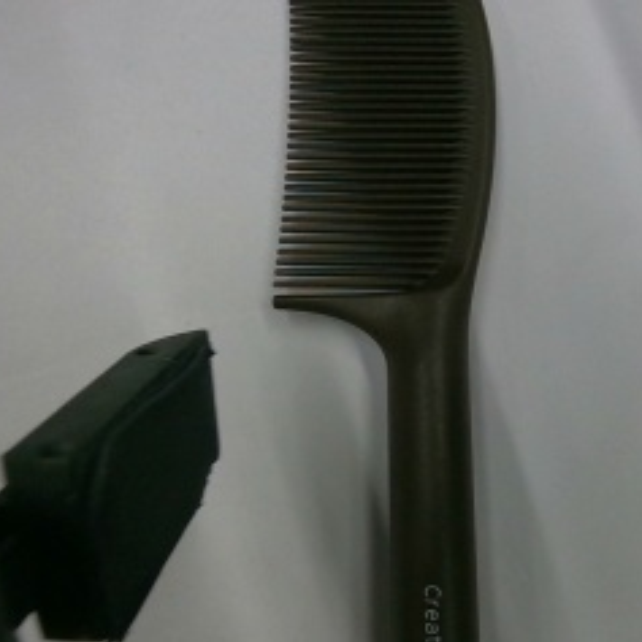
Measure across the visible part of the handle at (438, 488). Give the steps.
True size ≈ 1.8 cm
Opposite edges: (390, 490), (471, 488)
Size in the image = √((471 − 390)² + (490 − 488)²) = 81 px
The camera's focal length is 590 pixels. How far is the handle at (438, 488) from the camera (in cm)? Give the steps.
Depth = focal length × true size ÷ size in the image = 590 × 1.8 ÷ 81 = 13.1 cm
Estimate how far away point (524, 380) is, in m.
0.147
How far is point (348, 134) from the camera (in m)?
0.144
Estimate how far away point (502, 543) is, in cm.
14.0
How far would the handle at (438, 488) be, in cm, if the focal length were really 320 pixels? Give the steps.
Depth = focal length × true size ÷ size in the image = 320 × 1.8 ÷ 81 = 7.1 cm
